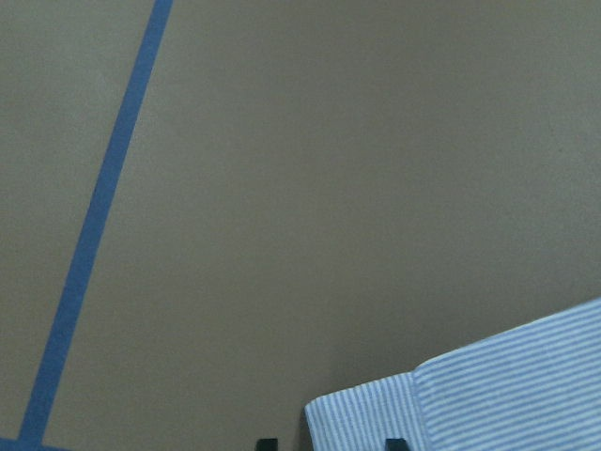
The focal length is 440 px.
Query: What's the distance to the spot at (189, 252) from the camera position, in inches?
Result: 7.6 inches
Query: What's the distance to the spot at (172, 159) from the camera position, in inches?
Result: 8.2 inches
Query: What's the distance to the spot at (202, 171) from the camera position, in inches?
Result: 8.1 inches
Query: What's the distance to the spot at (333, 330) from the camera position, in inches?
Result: 7.0 inches
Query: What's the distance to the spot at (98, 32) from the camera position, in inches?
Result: 9.4 inches
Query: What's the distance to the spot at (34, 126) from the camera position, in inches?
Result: 8.6 inches
